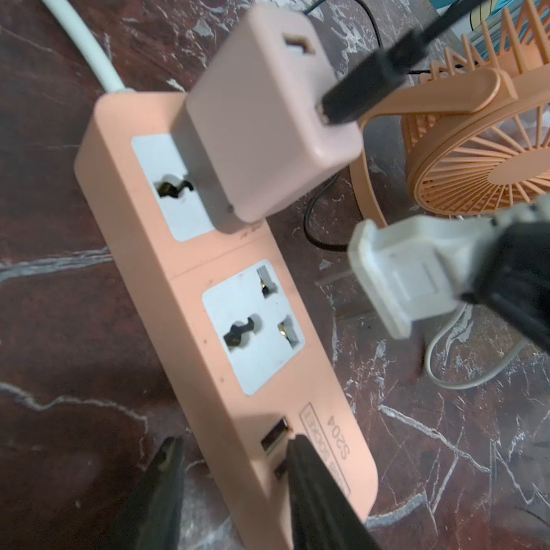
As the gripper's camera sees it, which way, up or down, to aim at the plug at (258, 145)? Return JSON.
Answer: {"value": "up"}
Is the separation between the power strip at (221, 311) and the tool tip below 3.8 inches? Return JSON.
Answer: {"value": true}
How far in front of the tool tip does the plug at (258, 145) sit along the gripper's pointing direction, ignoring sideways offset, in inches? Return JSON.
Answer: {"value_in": 0.9}
